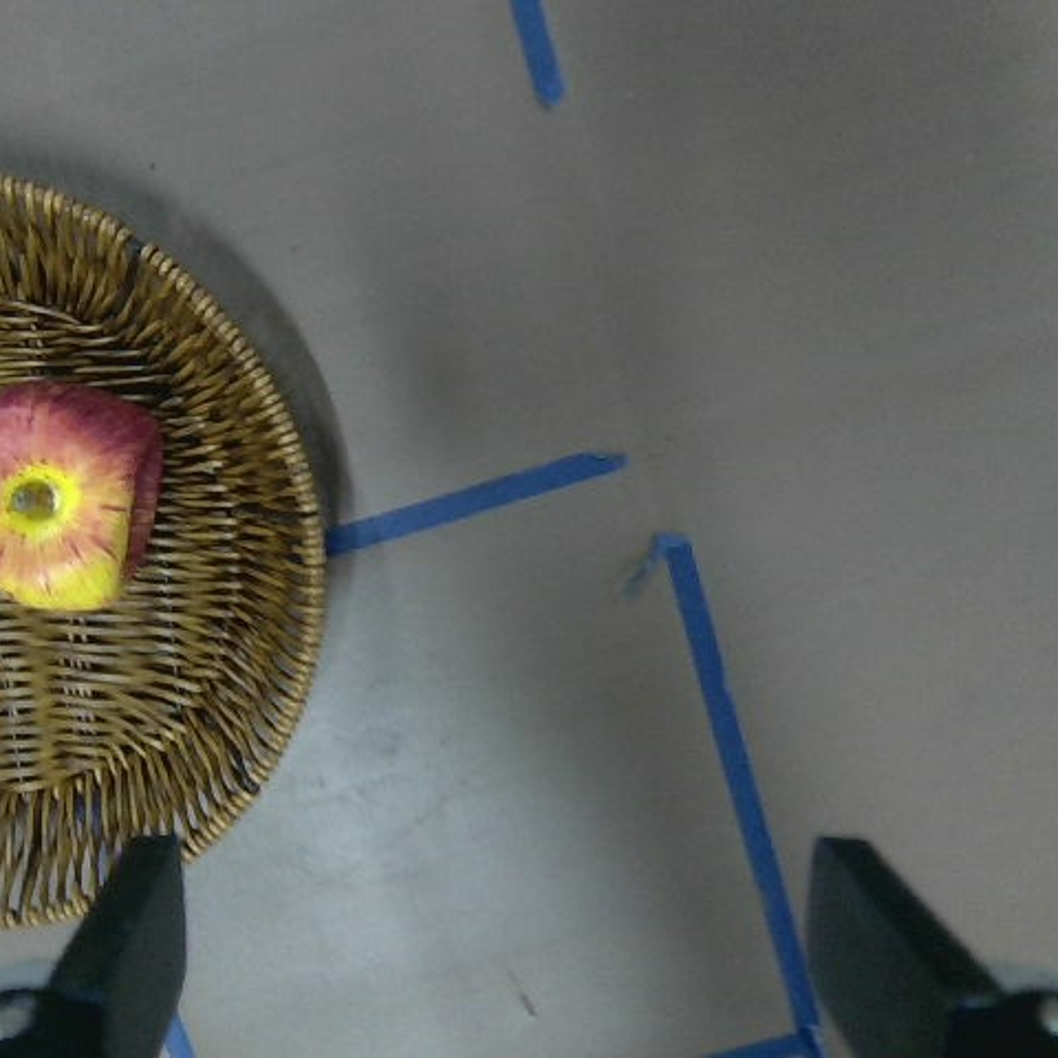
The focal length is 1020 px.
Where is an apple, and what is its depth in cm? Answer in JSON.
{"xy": [54, 468], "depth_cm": 28.6}
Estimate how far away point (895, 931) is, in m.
0.119
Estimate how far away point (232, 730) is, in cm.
34.5
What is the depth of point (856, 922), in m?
0.129
